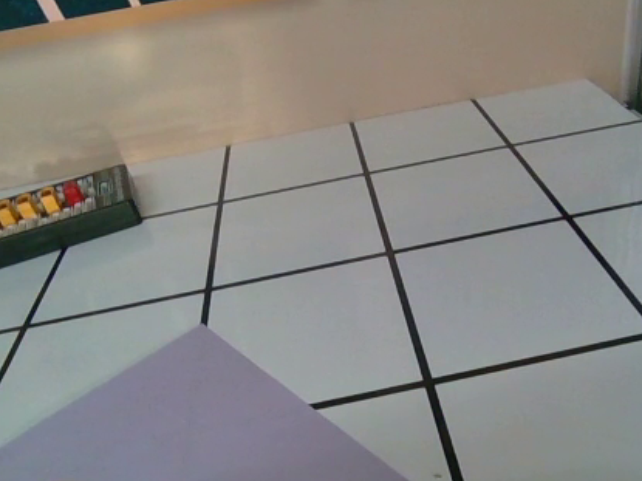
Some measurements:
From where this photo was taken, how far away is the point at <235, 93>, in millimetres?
Approximately 489 mm.
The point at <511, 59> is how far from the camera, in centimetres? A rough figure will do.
Roughly 49 cm.
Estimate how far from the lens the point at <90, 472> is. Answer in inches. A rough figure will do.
Approximately 10 in.
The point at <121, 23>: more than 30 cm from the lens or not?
Yes.
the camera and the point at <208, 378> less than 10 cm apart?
No.
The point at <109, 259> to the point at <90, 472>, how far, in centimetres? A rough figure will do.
Close to 17 cm.
